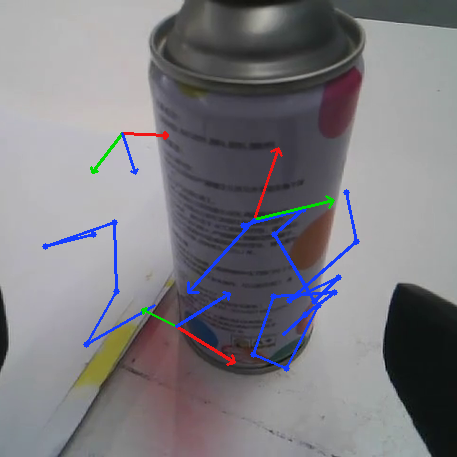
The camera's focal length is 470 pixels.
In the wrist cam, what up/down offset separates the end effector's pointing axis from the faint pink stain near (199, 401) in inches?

2.5 down

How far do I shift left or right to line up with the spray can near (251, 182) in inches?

0.6 to the right

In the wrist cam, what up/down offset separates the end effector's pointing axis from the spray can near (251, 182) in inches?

1.4 up

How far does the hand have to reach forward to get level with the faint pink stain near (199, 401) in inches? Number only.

1.9

